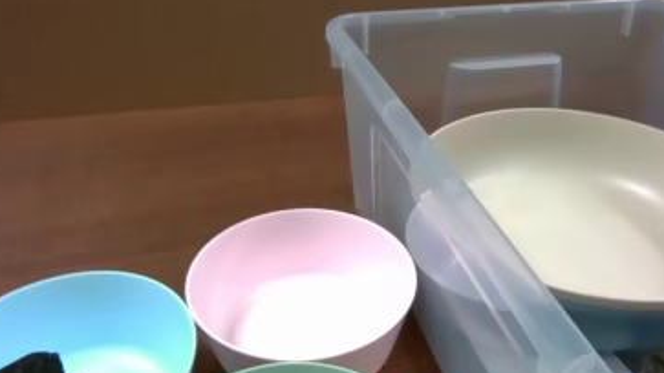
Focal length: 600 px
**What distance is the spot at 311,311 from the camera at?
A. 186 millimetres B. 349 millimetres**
B.

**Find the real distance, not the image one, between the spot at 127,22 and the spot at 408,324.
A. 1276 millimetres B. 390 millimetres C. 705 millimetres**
B.

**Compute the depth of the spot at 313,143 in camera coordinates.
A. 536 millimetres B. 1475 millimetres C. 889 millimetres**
A.

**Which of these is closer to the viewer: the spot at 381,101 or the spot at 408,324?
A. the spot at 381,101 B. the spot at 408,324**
A.

